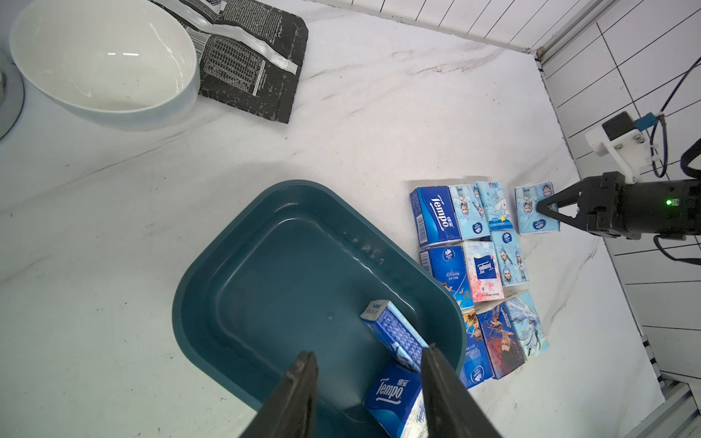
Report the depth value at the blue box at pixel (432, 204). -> 32.1 cm
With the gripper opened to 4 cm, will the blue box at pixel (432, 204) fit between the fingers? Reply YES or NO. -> NO
